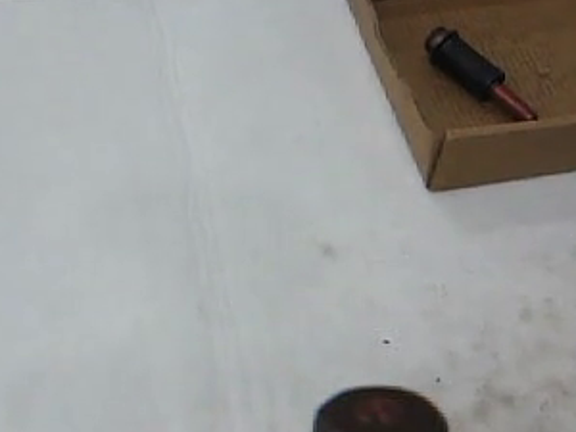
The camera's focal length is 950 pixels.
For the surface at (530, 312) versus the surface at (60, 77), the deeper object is the surface at (60, 77).
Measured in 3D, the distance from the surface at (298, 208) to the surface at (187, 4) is 6 inches.
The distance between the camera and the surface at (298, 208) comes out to 18 inches.
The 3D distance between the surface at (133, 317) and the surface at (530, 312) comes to 7 inches.
